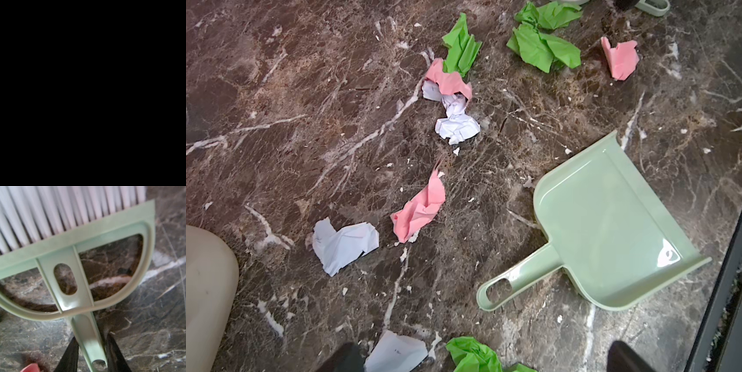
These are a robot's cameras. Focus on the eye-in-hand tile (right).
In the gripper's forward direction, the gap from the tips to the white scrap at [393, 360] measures 3.7in.
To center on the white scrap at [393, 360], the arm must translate left.
